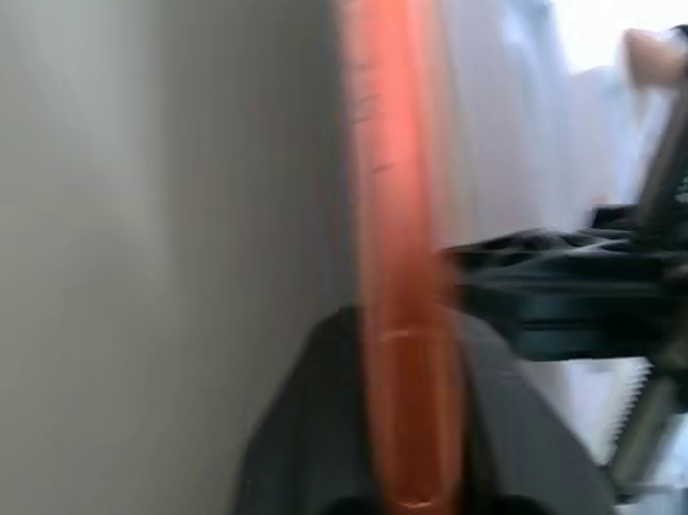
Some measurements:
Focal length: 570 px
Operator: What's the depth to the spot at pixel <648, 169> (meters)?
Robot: about 0.158 meters
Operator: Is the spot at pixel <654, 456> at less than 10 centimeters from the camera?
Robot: no
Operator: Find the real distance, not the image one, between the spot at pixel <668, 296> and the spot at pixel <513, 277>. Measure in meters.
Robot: about 0.037 meters
